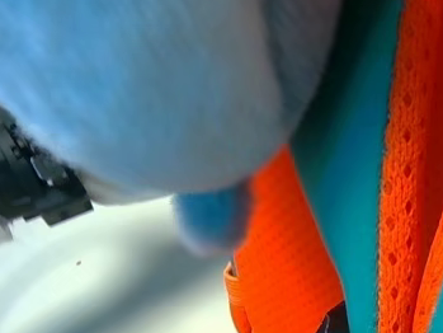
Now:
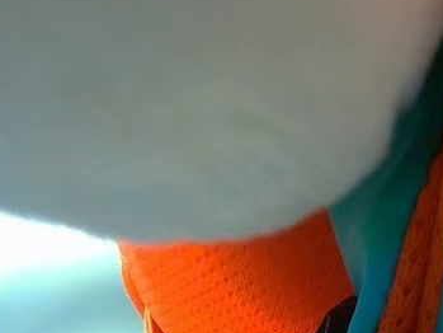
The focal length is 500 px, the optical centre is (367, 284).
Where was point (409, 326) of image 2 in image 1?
moved
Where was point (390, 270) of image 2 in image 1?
moved
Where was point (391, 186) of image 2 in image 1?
moved
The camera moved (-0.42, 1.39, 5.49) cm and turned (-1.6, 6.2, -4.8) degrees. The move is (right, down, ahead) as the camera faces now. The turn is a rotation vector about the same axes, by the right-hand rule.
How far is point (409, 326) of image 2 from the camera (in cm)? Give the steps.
Match in image 1: it moved, so can't triangulate
Estimated depth ≈ 7.4 cm
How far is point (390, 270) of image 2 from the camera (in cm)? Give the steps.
Match in image 1: it moved, so can't triangulate
Estimated depth ≈ 7.1 cm
